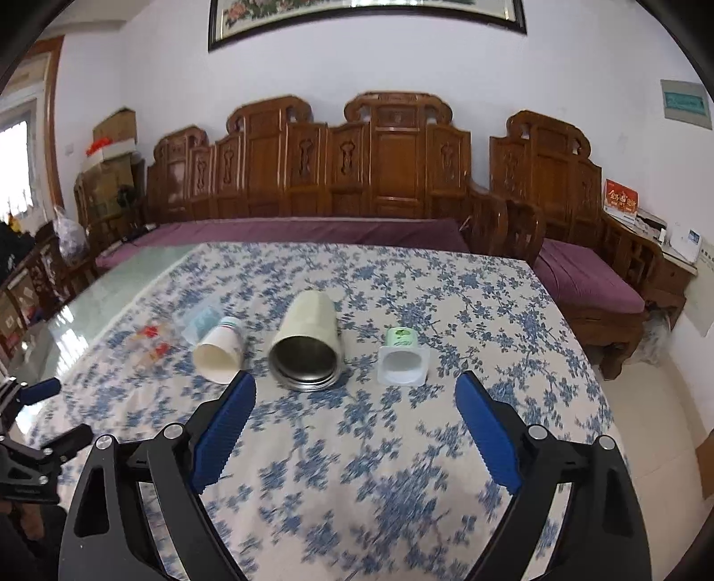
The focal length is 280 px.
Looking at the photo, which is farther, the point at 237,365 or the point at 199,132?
the point at 199,132

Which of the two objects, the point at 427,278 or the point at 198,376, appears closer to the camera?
the point at 198,376

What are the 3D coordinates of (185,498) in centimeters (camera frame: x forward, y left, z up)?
(4.4, 4.2, -4.8)

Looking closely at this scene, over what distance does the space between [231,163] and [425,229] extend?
1146 millimetres

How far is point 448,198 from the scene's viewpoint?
1.18m

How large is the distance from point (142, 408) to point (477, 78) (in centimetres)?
166.1

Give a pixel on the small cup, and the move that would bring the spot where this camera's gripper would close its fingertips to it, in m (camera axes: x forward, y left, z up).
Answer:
(401, 357), offset (0.216, -0.058, -0.035)

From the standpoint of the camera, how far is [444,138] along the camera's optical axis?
1.09m

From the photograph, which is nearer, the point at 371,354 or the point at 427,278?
the point at 371,354

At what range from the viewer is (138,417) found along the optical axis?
0.903 ft

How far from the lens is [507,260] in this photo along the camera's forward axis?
0.65 m

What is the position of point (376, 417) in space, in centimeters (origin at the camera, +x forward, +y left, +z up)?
(30.6, -2.5, -13.8)

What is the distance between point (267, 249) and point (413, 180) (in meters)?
0.82

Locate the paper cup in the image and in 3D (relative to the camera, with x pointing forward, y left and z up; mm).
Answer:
(221, 353), at (328, 176, -69)

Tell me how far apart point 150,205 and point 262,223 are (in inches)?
44.41

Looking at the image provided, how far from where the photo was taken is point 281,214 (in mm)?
1370

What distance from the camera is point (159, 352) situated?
35.6cm

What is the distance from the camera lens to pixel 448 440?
0.27 metres

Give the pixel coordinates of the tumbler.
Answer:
[309,344]

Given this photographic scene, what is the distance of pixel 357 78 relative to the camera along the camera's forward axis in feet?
3.42
